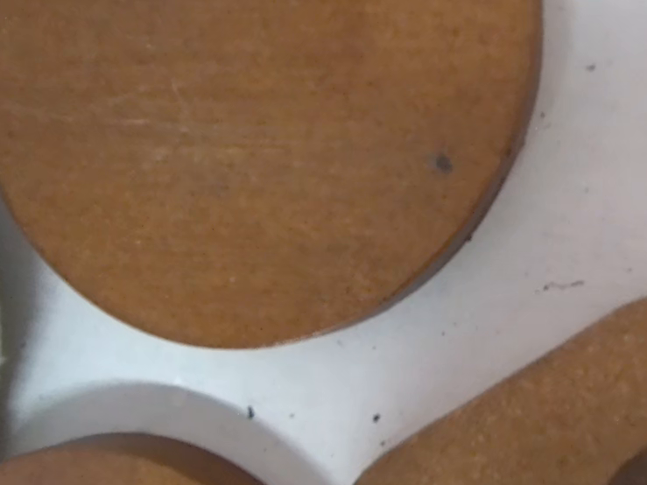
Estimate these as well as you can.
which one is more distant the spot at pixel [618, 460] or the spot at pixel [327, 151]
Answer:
spot at pixel [327, 151]
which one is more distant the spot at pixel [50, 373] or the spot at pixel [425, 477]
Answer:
spot at pixel [50, 373]
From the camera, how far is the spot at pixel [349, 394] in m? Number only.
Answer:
0.115
